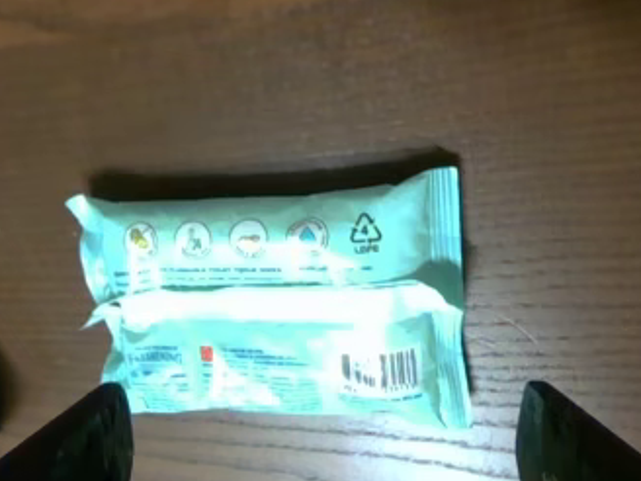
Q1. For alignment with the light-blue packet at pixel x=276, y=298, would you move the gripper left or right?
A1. left

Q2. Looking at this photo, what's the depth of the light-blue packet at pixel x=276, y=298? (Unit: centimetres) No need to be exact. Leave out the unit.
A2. 20

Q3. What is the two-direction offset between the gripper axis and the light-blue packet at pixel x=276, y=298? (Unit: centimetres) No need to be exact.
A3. left: 1 / down: 4

